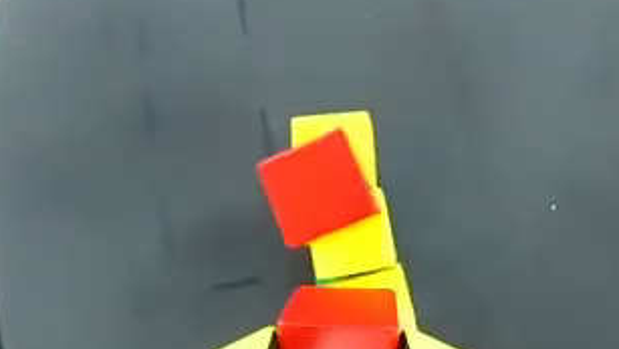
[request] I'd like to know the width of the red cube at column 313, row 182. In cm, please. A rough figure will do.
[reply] 3 centimeters
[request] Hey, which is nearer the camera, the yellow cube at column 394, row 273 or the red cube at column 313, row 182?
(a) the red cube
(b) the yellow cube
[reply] a
